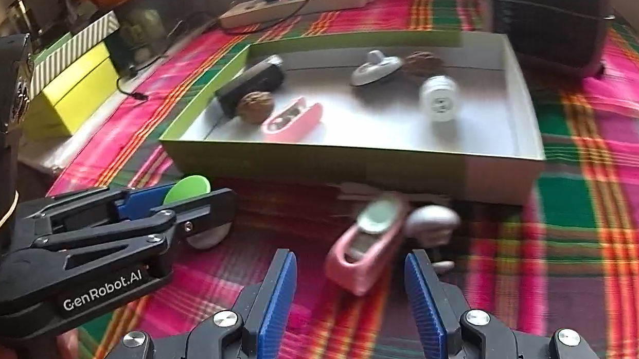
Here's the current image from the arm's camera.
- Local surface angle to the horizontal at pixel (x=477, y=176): 89 degrees
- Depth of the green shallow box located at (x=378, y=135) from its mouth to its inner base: 3.5 centimetres
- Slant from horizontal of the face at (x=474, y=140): 1 degree
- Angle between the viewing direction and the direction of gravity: 45 degrees
